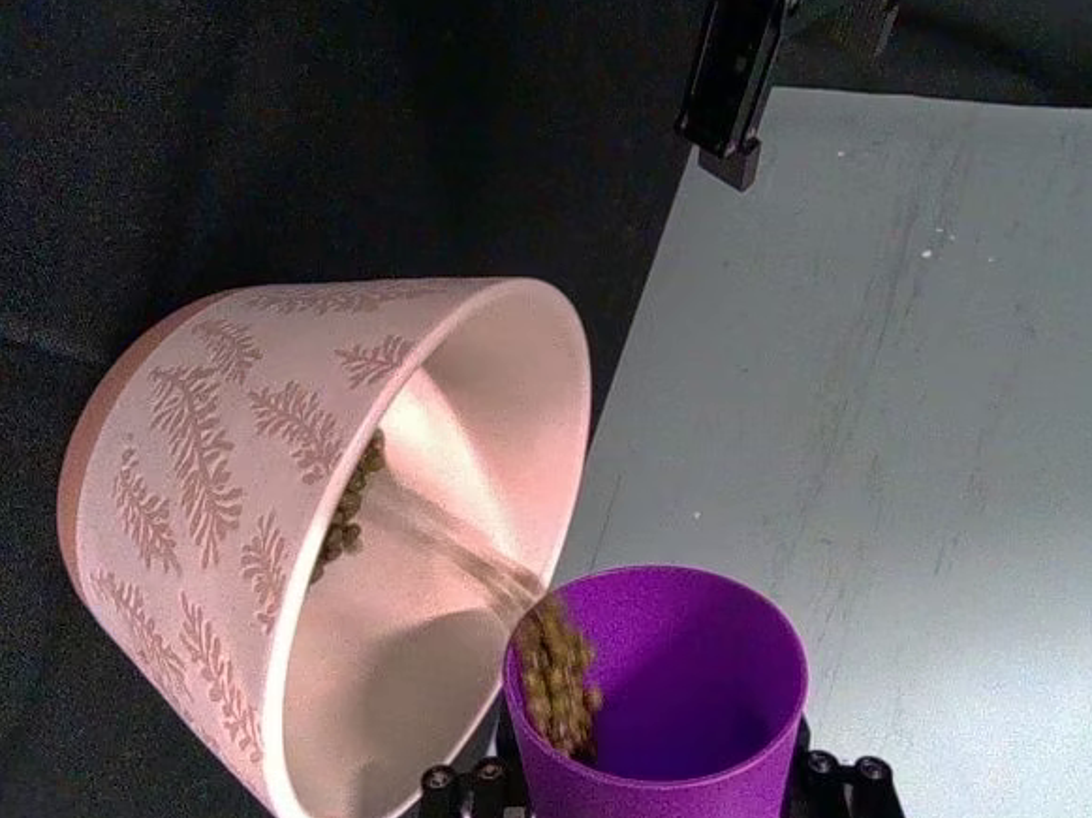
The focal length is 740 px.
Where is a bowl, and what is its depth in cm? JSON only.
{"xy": [224, 461], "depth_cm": 12.9}
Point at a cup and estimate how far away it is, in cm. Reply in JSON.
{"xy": [658, 711], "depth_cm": 16.3}
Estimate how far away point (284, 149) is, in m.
0.186
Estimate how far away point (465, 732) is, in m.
0.208
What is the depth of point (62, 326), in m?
0.147
